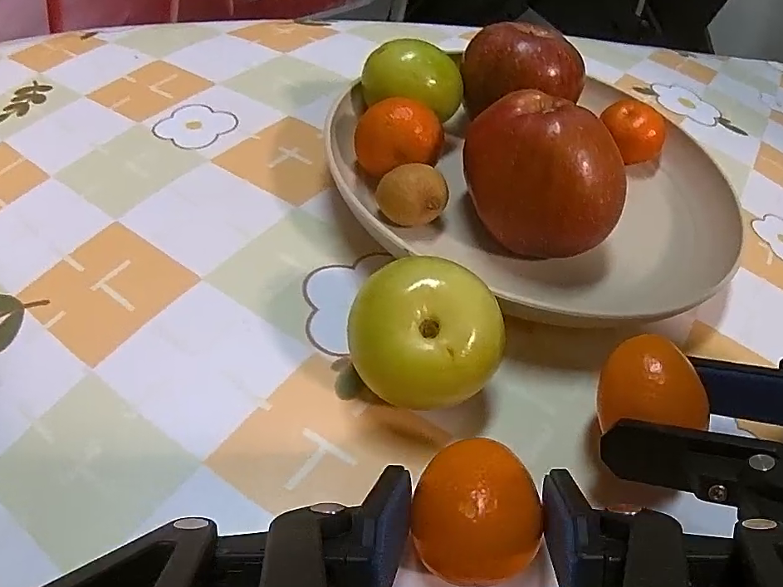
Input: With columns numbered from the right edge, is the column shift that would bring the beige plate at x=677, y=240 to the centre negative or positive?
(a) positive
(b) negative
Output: (a)
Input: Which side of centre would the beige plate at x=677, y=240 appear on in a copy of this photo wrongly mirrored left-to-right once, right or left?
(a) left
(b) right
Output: (a)
